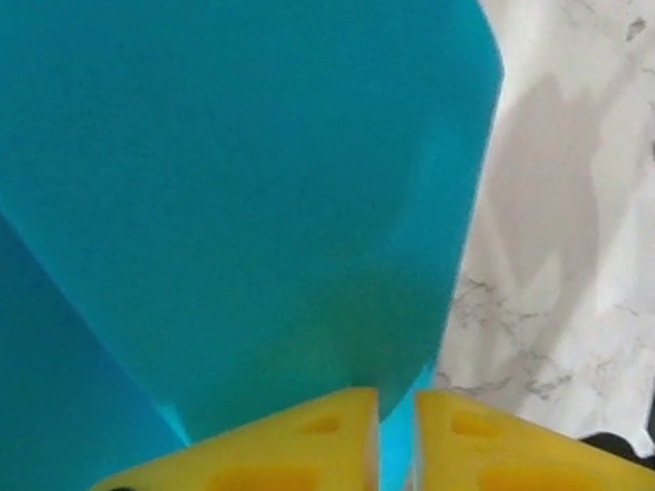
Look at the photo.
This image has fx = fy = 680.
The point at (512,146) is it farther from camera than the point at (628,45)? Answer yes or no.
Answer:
no
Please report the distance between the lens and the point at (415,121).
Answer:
8.5cm
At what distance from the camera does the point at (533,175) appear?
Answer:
16.1cm
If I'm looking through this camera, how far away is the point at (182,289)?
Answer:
7.3cm
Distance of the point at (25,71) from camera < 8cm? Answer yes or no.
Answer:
yes
